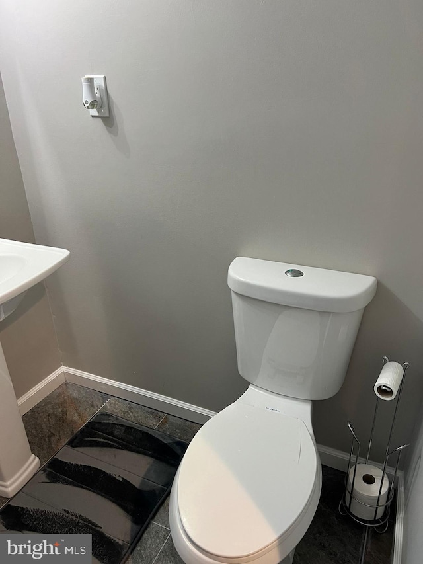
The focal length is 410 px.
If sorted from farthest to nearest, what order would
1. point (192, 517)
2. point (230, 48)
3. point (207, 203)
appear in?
1. point (207, 203)
2. point (230, 48)
3. point (192, 517)

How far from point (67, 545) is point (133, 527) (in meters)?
0.21

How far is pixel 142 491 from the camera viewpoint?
148cm

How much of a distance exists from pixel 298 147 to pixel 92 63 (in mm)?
739

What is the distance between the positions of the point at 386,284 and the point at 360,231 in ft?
0.59

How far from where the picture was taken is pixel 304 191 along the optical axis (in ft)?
4.00

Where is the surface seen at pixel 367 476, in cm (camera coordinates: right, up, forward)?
(52, -64, 135)

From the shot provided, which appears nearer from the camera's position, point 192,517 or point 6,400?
point 192,517

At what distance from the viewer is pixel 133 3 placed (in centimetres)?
121

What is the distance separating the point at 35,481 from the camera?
1.53m

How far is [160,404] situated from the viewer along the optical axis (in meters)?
1.83

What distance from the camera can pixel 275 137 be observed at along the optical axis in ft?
3.92

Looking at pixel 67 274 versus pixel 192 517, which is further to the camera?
pixel 67 274

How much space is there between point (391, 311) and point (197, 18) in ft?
3.37

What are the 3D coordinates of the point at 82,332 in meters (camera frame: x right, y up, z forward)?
(-0.59, -0.23, 1.88)

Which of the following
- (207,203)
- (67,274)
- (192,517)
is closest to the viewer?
(192,517)

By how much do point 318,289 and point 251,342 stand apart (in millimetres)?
291

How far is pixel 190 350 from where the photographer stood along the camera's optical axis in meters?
1.65

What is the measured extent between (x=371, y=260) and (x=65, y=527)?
4.27 feet

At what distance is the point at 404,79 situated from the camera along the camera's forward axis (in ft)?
3.33

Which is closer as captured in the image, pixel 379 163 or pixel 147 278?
pixel 379 163

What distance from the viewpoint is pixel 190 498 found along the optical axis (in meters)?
0.99

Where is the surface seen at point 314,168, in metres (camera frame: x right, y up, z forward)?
(0.30, 0.33, 1.18)
